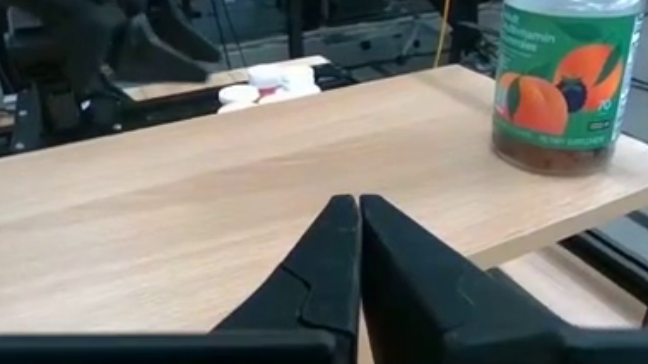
tool tip to the green label at pixel column 570, row 48 along axis	159 millimetres
sideways offset of the green label at pixel column 570, row 48 from fingertips	109 millimetres to the right
